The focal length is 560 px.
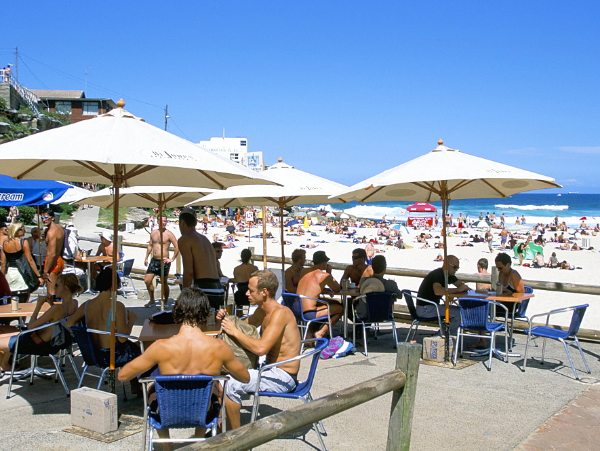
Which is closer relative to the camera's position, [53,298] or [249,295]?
[249,295]

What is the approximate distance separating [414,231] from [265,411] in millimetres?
35835

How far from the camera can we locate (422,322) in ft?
23.2

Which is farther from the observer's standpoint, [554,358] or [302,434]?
[554,358]

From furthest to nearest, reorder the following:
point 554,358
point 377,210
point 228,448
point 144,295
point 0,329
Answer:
1. point 377,210
2. point 144,295
3. point 554,358
4. point 0,329
5. point 228,448

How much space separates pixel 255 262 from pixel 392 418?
32.0 feet

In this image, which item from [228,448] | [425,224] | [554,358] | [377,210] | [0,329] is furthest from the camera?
[377,210]

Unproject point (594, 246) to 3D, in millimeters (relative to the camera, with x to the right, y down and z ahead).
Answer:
(14688, 1065, 28512)

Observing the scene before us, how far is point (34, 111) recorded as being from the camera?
47582mm

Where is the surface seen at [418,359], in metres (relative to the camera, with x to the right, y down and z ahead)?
(0.70, 0.79, 3.35)

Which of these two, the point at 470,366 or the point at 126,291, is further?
the point at 126,291

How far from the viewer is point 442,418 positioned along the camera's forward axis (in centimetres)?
451

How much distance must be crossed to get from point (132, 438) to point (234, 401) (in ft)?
2.63

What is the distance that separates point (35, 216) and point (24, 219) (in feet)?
1.74

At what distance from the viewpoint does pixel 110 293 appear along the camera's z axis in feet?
15.4

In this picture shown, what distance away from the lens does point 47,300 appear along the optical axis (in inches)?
212

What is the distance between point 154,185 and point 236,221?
131 ft

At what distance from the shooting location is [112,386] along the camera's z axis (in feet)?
14.4

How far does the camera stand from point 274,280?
13.5 ft

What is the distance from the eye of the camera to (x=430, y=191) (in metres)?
7.15

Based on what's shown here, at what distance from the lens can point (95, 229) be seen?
82.1 ft

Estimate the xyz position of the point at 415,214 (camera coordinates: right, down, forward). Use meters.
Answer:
(13.68, -1.24, 67.05)

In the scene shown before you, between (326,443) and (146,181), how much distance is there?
9.74 ft
